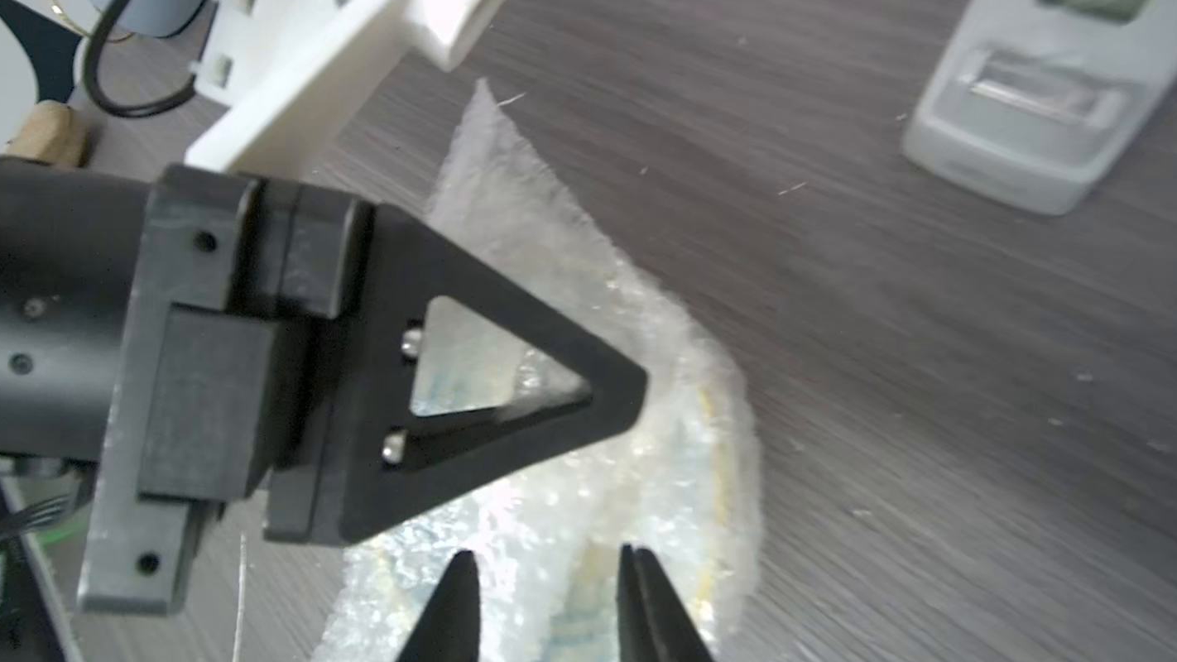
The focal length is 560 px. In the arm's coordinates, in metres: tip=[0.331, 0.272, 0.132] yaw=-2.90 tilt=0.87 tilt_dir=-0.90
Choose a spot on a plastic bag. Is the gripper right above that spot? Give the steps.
Plastic bag: at (665, 487)
Spot straight below the gripper: (716, 508)
Offset right in the picture ≈ -0.004 m
Offset up in the picture ≈ 0.008 m
Picture right, in the arm's axes = (cos(yaw), sin(yaw)) = (cos(-2.90), sin(-2.90)) = (-0.971, -0.239)
Picture up, in the arm's axes = (-sin(yaw), cos(yaw)) = (0.239, -0.971)
Move = offset right × picture right + offset up × picture up = -0.004 × (-0.971, -0.239) + 0.008 × (0.239, -0.971) = (0.006, -0.007) m
Goal = tip + move = (0.331, 0.272) + (0.006, -0.007) = (0.337, 0.265) m
Distance to move = √(0.006² + (-0.007)²) = 0.009 m
Lined up (within 0.02 m)? 0.009 < 0.02, so yes
